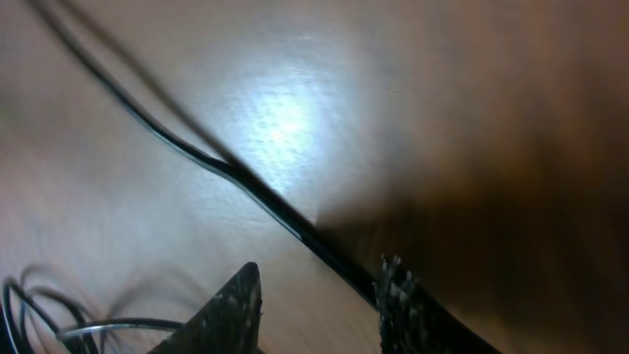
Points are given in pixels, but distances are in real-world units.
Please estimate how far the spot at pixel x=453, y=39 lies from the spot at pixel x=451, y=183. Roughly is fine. 3 cm
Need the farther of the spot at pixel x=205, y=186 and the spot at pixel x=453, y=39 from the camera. I think the spot at pixel x=205, y=186.
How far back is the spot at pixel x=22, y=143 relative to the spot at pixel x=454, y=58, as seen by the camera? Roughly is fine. Estimated 10 cm.
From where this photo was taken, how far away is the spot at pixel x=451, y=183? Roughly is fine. Roughly 8 cm from the viewpoint.
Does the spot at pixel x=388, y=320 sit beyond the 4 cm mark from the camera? yes
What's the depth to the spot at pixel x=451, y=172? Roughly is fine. Its depth is about 8 cm.
